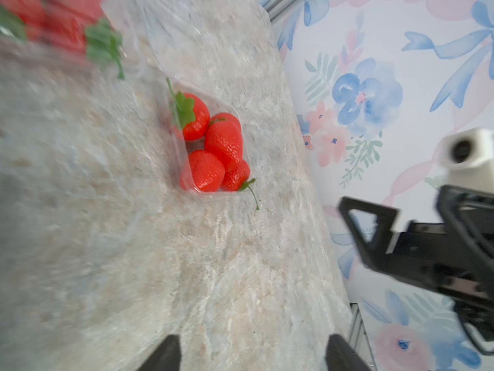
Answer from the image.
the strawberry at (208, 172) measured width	1.2 inches
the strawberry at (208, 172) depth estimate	7.9 inches
